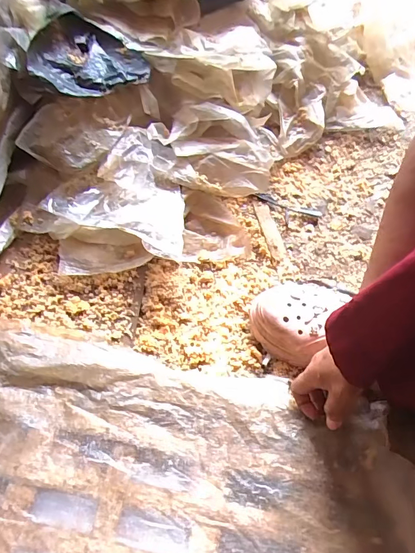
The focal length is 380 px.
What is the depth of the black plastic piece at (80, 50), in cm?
61.2
